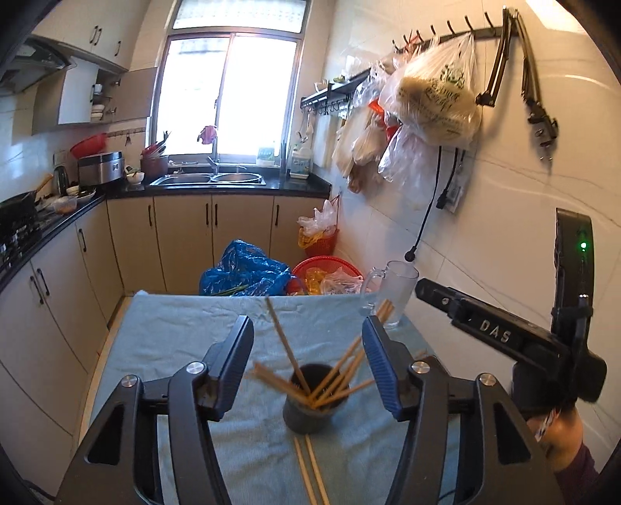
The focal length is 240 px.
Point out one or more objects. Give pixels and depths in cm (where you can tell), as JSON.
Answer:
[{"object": "clear glass mug", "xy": [392, 295]}, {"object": "dark cup", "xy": [310, 408], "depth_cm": 25.7}, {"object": "blue-green cloth", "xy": [174, 349], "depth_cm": 38.6}]

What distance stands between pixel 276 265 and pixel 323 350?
17.88 inches

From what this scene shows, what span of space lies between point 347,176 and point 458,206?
0.561 meters

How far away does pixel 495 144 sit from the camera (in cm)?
40.3

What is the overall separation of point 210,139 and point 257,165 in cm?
47.1

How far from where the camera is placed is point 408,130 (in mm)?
566

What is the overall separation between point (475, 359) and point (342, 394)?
45.5cm

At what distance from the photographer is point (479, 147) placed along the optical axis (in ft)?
1.481

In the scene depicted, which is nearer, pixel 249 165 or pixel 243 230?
pixel 243 230

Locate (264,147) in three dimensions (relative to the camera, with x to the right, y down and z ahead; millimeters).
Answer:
(-350, -874, 1715)

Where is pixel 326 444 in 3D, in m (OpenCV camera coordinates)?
(0.027, 0.282, 0.282)

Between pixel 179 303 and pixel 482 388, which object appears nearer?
pixel 482 388

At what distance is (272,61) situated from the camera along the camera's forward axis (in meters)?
1.416

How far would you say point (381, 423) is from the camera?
32.2 cm

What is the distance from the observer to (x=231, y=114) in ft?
5.113

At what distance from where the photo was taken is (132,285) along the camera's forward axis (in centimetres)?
135.2

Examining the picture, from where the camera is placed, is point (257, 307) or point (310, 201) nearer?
point (257, 307)

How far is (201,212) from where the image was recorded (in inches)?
50.19
